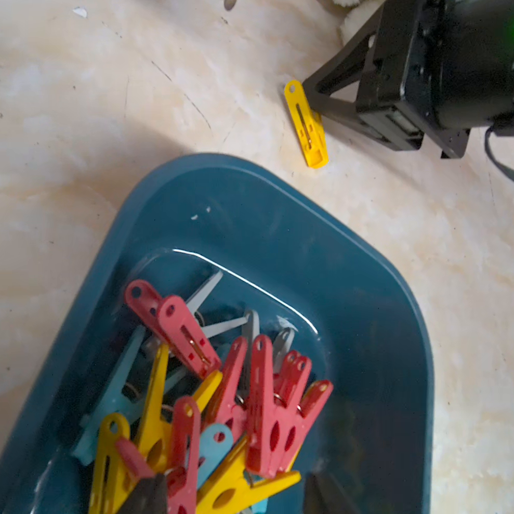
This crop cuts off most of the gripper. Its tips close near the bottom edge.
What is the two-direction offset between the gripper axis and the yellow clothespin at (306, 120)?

Right by 2.0 inches / up by 3.1 inches.

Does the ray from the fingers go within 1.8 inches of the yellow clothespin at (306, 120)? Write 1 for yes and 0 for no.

0

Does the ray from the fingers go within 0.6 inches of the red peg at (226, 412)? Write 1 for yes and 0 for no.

0

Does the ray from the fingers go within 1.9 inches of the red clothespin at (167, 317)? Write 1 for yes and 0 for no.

1

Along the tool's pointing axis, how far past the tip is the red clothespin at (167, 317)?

2.3 inches.

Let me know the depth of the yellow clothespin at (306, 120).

9.7 inches.

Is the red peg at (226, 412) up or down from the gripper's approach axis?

Down.

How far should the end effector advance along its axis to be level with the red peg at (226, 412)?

2.2 inches.

